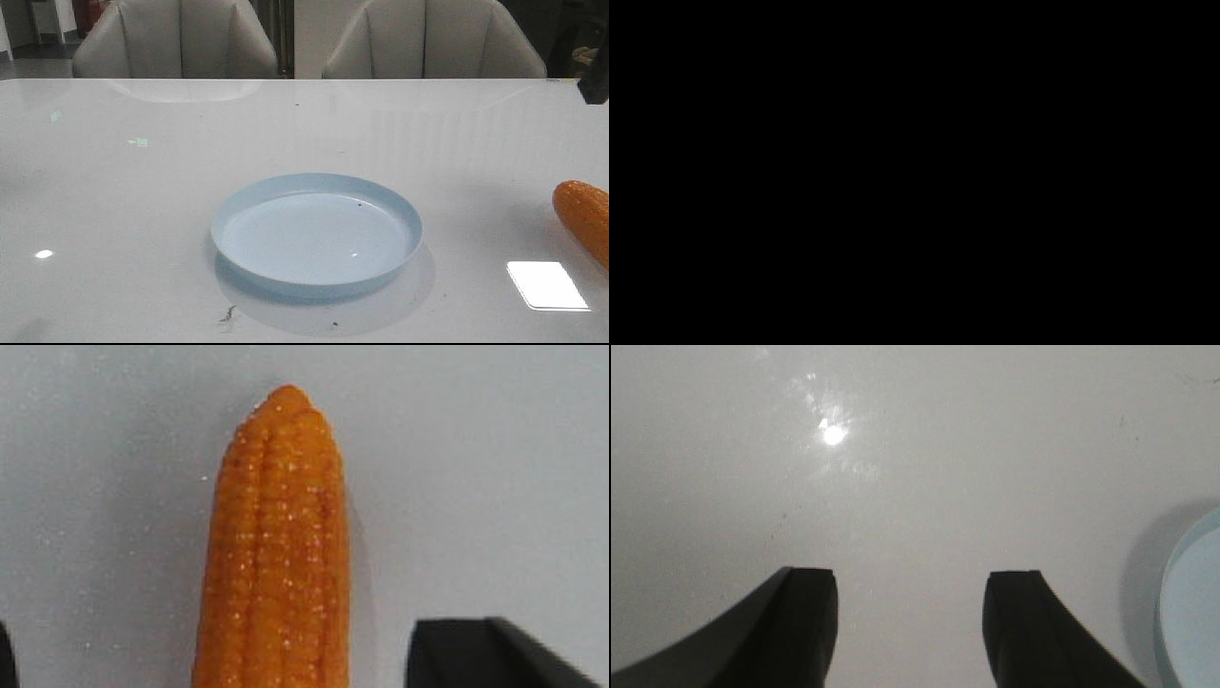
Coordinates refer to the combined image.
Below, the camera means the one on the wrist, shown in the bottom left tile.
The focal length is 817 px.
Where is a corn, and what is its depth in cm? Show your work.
Pixel: (266, 642)
Edge pixels: (200, 626), (350, 647)
Apparent size = √((350 - 200)² + (647 - 626)²) = 151 px
Actual size ≈ 4.1 cm
Distance = focal length · actual size / apparent size = 817 · 4.1 / 151 = 22.2 cm
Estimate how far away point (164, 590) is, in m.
0.263
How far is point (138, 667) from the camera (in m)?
0.259
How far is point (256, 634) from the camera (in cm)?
21.6
